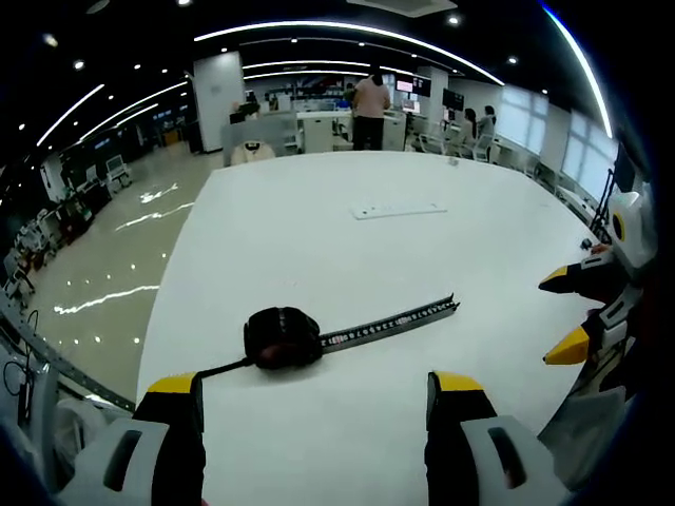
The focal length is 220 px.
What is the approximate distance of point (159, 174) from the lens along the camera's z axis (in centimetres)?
333.7

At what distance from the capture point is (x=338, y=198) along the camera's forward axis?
0.589 metres

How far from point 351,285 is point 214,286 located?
0.794ft

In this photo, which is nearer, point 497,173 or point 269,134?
point 497,173

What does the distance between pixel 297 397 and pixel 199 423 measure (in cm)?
20.3

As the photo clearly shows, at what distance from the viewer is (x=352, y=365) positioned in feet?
0.886

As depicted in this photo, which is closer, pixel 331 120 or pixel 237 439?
pixel 237 439

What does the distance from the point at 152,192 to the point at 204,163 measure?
117.5cm

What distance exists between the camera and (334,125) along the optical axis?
2.908m

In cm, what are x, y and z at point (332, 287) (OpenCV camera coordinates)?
(1.2, 3.3, 36.6)

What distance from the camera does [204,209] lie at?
22.80 inches

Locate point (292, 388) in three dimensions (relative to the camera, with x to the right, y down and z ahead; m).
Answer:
(-0.040, 0.151, 0.247)

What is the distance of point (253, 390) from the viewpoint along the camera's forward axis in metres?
0.243

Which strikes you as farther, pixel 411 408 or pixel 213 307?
pixel 213 307

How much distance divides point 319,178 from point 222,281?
483 millimetres

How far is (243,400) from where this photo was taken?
0.232 metres

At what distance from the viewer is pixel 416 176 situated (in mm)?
749

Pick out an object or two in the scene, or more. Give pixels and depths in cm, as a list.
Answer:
- case [283,335]: 21.9 cm
